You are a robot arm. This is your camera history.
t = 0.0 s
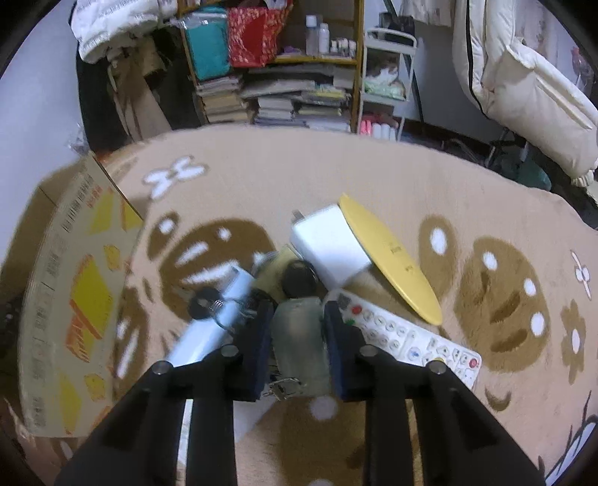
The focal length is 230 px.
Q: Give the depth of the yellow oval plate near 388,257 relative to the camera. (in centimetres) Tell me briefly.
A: The yellow oval plate near 388,257 sits about 17 centimeters away.
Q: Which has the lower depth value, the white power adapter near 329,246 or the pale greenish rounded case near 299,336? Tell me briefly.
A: The pale greenish rounded case is in front.
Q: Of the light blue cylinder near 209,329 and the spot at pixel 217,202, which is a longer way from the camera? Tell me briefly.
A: The spot at pixel 217,202 is the farther one.
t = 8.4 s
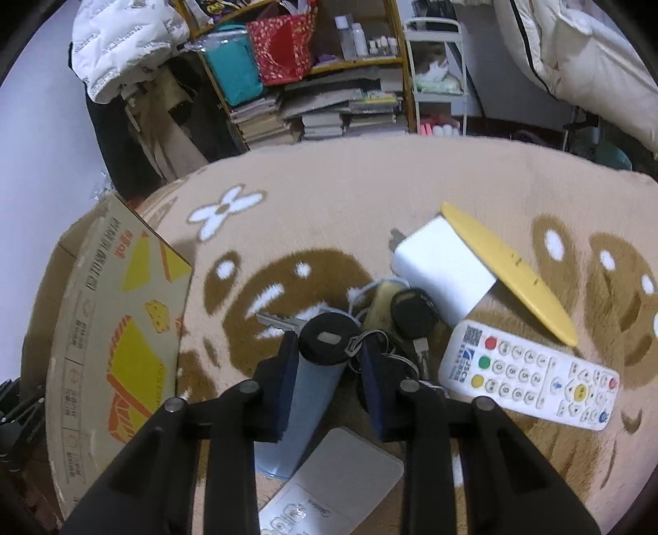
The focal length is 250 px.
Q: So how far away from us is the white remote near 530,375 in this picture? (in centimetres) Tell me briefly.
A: It's roughly 10 centimeters from the lens.
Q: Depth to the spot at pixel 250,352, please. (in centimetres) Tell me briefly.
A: About 17 centimeters.
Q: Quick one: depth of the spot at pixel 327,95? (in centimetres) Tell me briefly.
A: I'd say 78 centimeters.
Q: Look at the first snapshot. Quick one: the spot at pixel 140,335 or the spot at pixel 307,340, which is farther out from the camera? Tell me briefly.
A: The spot at pixel 140,335, by depth.
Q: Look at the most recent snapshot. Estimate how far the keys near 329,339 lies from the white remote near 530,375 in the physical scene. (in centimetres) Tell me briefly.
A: 12 centimeters
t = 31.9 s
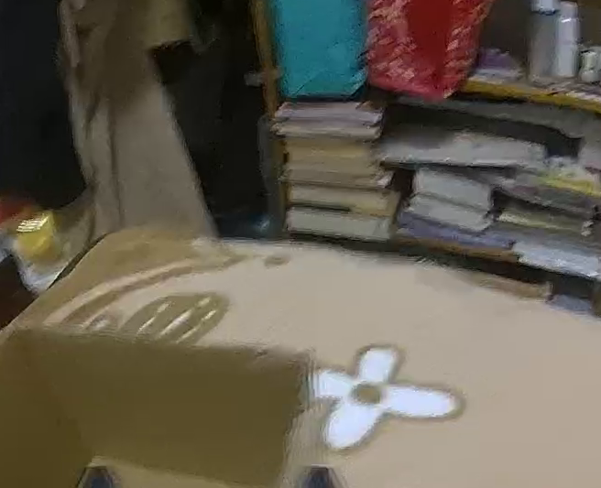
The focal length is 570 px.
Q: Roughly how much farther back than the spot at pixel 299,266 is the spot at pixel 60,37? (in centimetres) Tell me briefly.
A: Looks like 40 centimeters.
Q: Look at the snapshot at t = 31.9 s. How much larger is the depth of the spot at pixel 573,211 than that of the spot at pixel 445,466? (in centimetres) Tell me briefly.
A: By about 70 centimeters.
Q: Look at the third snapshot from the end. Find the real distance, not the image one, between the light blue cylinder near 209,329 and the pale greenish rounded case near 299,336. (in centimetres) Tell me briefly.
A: About 8 centimeters.
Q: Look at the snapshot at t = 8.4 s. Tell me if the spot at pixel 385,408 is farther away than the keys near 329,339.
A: No
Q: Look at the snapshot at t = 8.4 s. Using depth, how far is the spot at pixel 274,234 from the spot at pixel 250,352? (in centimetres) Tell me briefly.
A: Roughly 11 centimeters in a straight line.
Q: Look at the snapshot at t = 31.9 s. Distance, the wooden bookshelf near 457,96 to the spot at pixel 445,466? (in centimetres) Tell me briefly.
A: That's roughly 80 centimeters.
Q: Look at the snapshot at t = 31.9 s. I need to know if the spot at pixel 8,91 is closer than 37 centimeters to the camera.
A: No
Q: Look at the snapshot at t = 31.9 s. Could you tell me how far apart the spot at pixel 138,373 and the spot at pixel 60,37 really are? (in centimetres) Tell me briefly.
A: I'd say 84 centimeters.
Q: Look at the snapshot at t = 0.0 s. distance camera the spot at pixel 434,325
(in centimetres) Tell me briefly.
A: Approximately 15 centimeters.
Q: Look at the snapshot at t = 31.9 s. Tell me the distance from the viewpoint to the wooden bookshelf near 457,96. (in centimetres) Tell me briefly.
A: The wooden bookshelf near 457,96 sits about 97 centimeters away.
